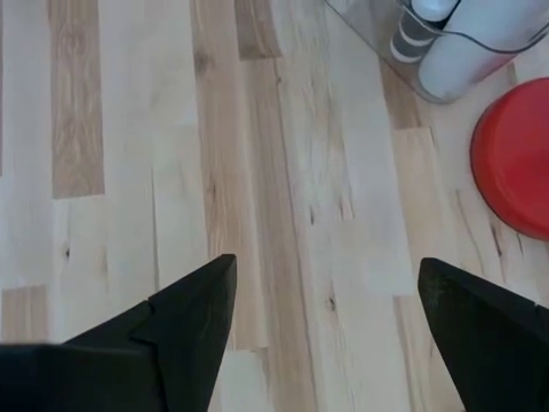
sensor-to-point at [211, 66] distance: 35.5 centimeters.
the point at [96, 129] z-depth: 34.9 centimeters.
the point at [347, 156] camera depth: 33.7 centimeters.
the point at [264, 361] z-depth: 31.1 centimeters.
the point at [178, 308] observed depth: 7.2 centimeters.
